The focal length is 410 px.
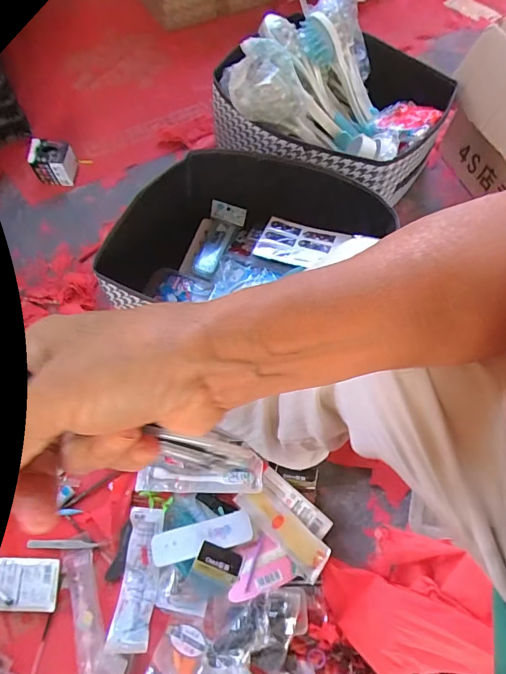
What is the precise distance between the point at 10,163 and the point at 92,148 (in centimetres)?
18.1

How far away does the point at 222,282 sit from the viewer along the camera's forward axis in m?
0.71

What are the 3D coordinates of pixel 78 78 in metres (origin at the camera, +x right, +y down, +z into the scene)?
(-0.440, -0.654, 1.024)

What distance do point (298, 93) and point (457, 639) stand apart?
817 millimetres

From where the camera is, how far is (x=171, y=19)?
101.4 centimetres

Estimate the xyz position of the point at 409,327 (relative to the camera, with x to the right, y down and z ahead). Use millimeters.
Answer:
(75, -5, 195)

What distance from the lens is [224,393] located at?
170mm

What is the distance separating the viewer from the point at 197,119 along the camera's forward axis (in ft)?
3.16

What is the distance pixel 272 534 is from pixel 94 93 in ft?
3.76

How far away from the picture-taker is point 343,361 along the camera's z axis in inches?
7.55

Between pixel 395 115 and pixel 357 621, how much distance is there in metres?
0.83

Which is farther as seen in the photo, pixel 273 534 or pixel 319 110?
pixel 319 110

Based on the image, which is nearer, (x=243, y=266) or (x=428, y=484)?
(x=428, y=484)

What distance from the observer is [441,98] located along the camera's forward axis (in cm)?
107.4

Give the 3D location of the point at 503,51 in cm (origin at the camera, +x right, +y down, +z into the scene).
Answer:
(44.2, -50.5, 71.5)

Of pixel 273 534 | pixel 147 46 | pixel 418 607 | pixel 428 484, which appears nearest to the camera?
pixel 428 484

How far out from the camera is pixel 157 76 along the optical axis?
110.0cm

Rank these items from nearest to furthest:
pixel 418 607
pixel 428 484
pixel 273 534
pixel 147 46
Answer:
pixel 428 484, pixel 418 607, pixel 273 534, pixel 147 46

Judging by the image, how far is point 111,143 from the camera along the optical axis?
3.149 ft

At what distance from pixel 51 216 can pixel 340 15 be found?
0.70 m

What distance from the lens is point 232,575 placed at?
1.831 ft

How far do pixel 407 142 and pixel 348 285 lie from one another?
0.65 m

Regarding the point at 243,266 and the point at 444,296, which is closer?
the point at 444,296
